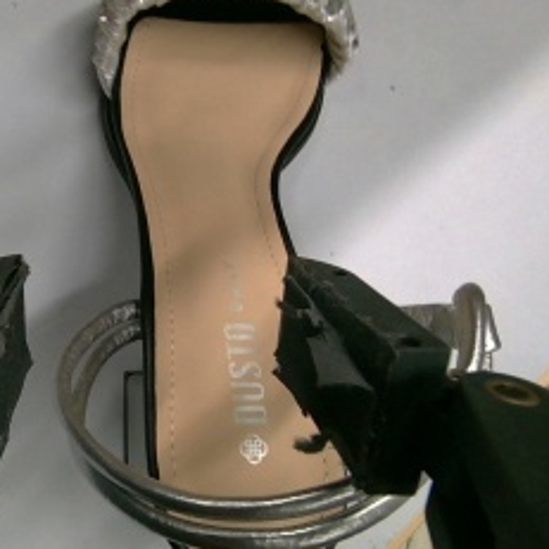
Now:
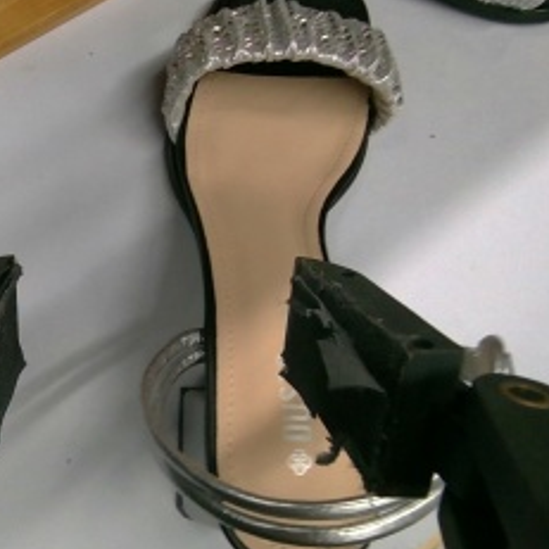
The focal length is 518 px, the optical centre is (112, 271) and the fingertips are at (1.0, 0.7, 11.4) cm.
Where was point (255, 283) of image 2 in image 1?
[199, 246]
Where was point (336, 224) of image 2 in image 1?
[290, 184]
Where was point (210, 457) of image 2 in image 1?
[150, 451]
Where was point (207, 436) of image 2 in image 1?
[147, 425]
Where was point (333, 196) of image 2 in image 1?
[286, 153]
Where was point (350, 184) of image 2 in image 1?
[305, 139]
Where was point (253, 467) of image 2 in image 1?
[199, 458]
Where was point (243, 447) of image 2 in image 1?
[187, 435]
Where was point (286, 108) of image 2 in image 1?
[232, 56]
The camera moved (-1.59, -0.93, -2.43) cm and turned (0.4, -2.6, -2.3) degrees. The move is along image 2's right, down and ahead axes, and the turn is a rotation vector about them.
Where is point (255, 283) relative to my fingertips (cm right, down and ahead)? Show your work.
Match in image 1: (199, 246)
Lens distortion: small
Corrected for the turn = (199, 246) rotated by (-0.4, 2.6, 2.3) degrees = (224, 253)
Shift in x = 224 - 255 = -31 px
Pixels from centre = 224 - 112 = 112 px
Depth = (focal length * move right - pixels from centre * move ahead) / shift = (518 * (-1.59) - 112 * (-2.43)) / (-31) = (-823.62 - (-272.16)) / (-31) = -551.46 / (-31) = 17.8 cm
Right of the camera = (x - centre x) * depth / focal length = (255 - 112) * 17.8 / 518 = 4.9 cm
Down from the camera = (y - centre y) * depth / focal length = (283 - 271) * 17.8 / 518 = 0.4 cm
From the fingertips = (right, down, depth) - fingertips = (4.9, 0.4, 17.8) - (1.0, 0.7, 11.4) = (3.9, -0.3, 6.4) cm
Would closing now pinch that exact spot? no
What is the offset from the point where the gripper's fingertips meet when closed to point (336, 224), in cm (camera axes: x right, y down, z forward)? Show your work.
Match in image 1: (290, 184)
Lens distortion: small
Corrected for the turn = (290, 184) rotated by (-0.4, 2.6, 2.3) degrees = (320, 194)
Shift in y = 194 - 224 = -30 px
Pixels from centre = 194 - 271 = -77 px
Depth = (focal length * move down - pixels from centre * move ahead) / shift = (518 * (-0.93) - (-77) * (-2.43)) / (-30) = (-481.74 - 187.11) / (-30) = -668.85 / (-30) = 22.3 cm
Right of the camera = (x - centre x) * depth / focal length = (336 - 112) * 22.3 / 518 = 9.6 cm
Down from the camera = (y - centre y) * depth / focal length = (224 - 271) * 22.3 / 518 = -2.0 cm
From the fingertips = (right, down, depth) - fingertips = (9.6, -2.0, 22.3) - (1.0, 0.7, 11.4) = (8.6, -2.7, 10.9) cm
Would closing now pinch that exact spot? no
